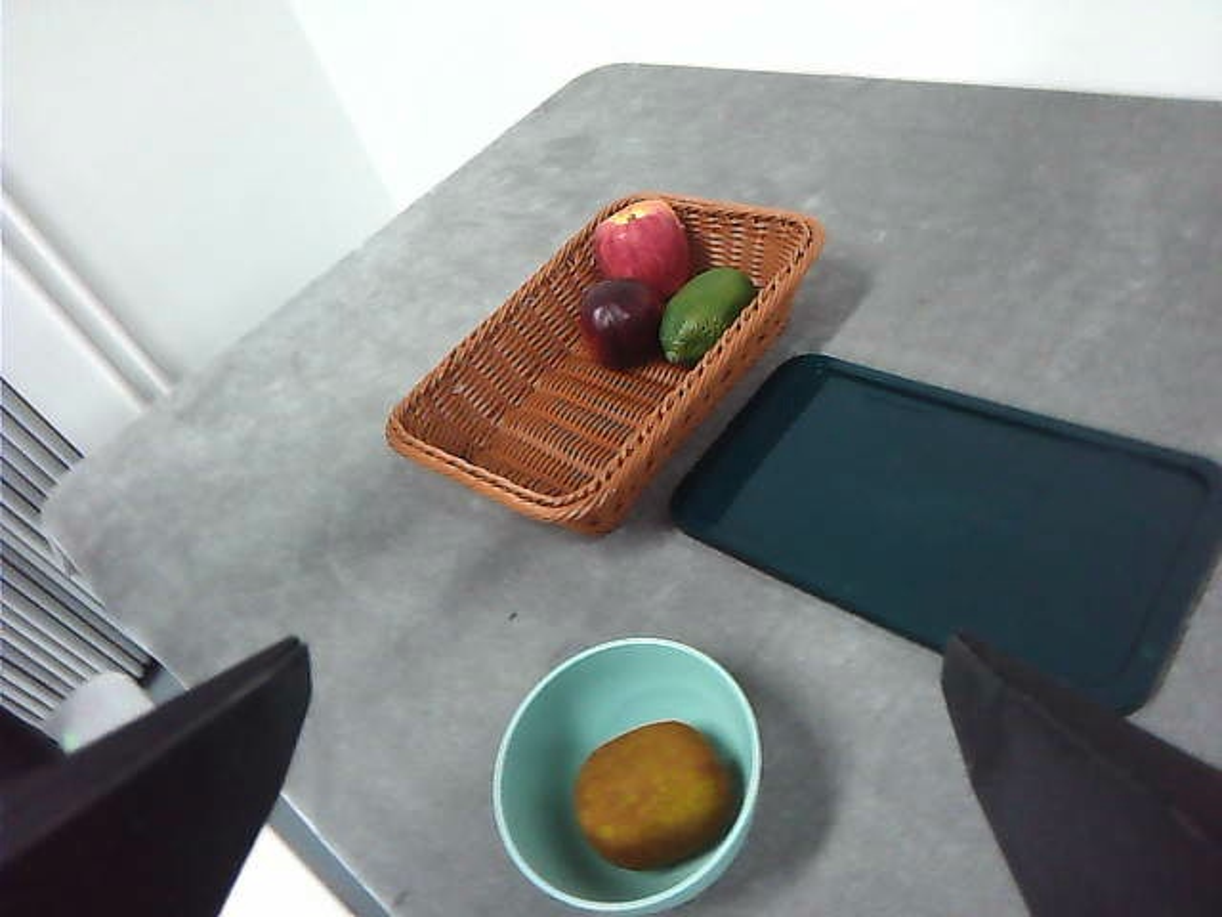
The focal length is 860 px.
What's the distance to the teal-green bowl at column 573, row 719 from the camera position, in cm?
42.3
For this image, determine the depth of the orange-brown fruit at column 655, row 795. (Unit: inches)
14.8
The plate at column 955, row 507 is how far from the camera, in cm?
47.6
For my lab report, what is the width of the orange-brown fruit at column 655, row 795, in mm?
70
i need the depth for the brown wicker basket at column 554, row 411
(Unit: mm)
618
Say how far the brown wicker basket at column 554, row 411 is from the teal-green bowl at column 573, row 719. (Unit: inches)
10.0
